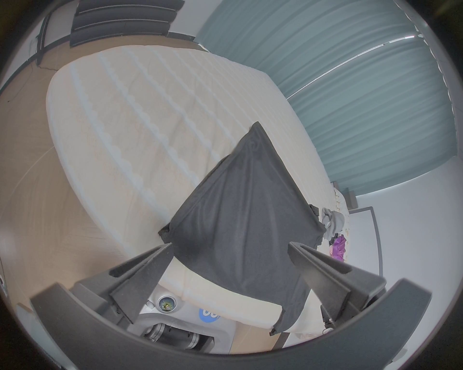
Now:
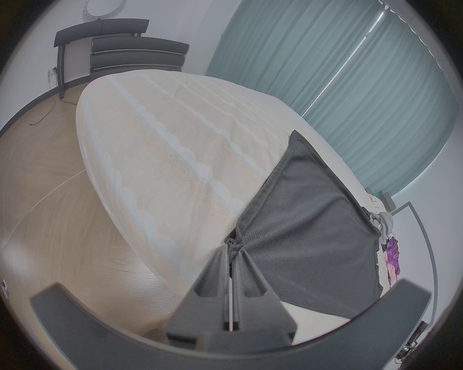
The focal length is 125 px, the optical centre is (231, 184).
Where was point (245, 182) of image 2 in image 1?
[171, 188]
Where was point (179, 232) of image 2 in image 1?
[120, 225]
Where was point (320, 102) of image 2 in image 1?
[311, 89]
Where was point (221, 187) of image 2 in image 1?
[150, 193]
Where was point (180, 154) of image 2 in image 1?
[121, 166]
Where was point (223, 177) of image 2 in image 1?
[153, 185]
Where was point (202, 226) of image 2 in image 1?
[133, 222]
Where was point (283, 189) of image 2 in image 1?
[206, 193]
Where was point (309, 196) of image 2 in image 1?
[235, 199]
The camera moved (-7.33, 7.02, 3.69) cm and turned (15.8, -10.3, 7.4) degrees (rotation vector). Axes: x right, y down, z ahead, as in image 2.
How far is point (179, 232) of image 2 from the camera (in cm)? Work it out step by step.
In image 1: (120, 225)
Lens distortion: too large to triangulate
Depth by eye ≈ 9.5 cm
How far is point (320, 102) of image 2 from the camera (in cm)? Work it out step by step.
In image 1: (311, 89)
Lens distortion: too large to triangulate
Depth by eye ≈ 107.4 cm
